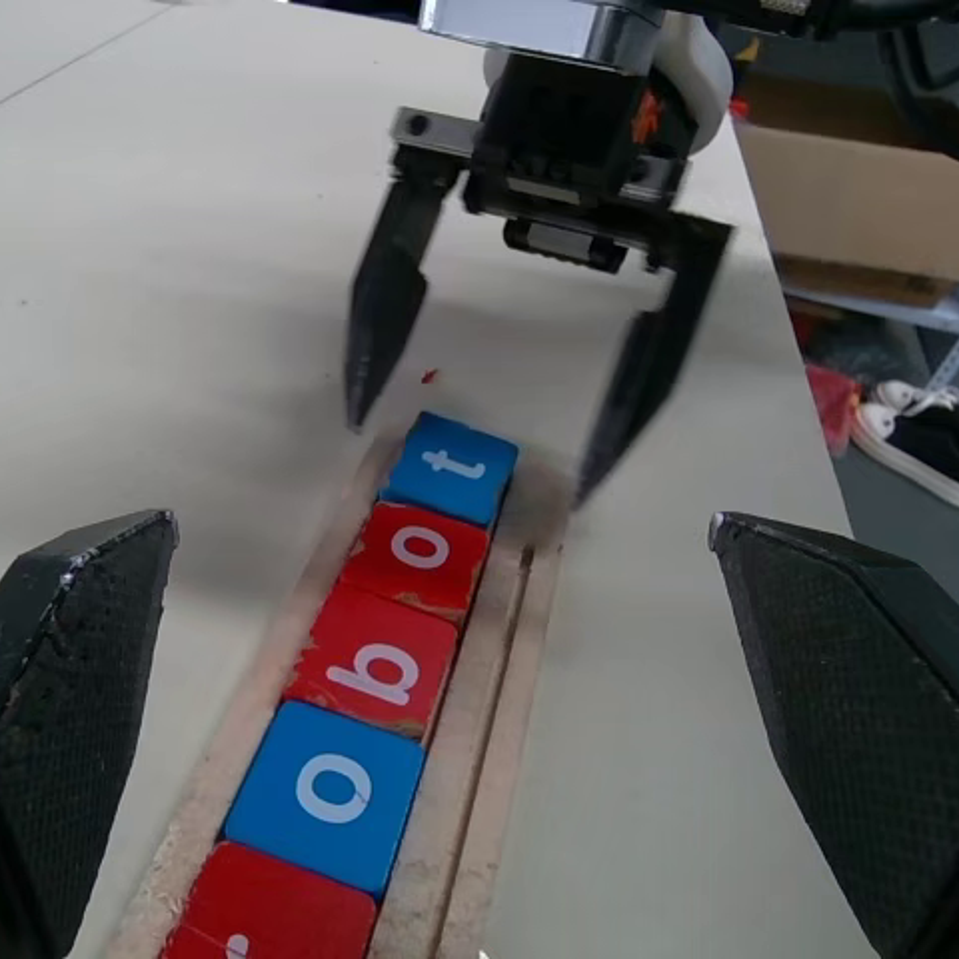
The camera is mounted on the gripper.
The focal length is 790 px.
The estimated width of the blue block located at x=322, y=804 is 2.8 cm.
